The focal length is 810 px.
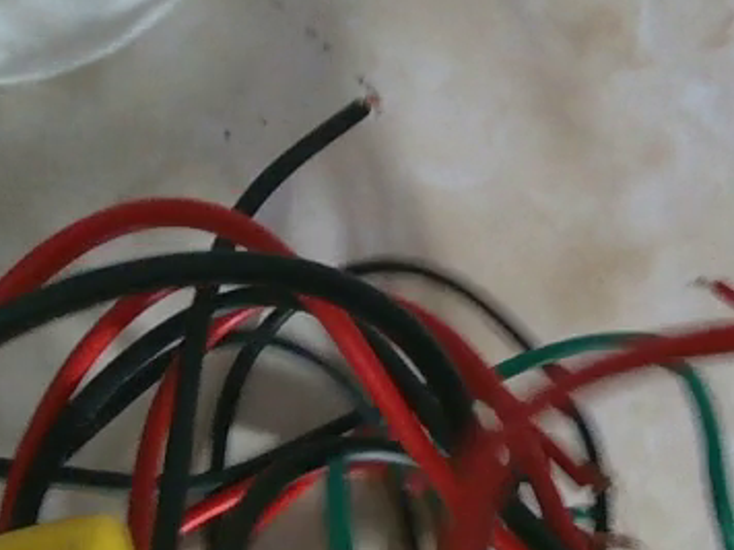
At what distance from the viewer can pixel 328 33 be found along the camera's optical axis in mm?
178

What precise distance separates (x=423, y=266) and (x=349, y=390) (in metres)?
0.031

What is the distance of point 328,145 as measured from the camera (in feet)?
0.555

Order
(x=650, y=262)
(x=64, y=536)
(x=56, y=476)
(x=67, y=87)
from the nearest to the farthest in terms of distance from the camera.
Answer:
(x=64, y=536) → (x=56, y=476) → (x=67, y=87) → (x=650, y=262)

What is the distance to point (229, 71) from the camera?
0.168 meters

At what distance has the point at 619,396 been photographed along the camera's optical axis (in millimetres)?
170

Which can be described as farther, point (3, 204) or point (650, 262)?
point (650, 262)

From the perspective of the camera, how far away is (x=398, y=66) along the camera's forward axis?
0.181 metres

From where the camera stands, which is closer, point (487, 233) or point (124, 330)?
point (124, 330)

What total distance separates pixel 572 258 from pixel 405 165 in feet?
0.139

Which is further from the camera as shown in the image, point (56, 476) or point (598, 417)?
point (598, 417)

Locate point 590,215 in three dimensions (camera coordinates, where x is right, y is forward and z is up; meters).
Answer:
(0.052, 0.183, 0.014)

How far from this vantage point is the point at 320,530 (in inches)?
5.67

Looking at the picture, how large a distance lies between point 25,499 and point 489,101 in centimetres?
12.3

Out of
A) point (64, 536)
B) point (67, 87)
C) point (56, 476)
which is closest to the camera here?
point (64, 536)

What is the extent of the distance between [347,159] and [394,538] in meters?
0.075

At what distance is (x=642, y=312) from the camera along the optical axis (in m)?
0.178

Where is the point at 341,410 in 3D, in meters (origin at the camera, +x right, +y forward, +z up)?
(-0.004, 0.152, -0.025)

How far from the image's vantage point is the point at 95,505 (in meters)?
0.136

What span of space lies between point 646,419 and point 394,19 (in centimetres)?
10.5

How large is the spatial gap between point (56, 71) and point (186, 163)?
2.8cm

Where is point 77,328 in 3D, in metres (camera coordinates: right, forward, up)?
(-0.049, 0.144, -0.009)

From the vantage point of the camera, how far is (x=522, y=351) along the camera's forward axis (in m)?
0.167
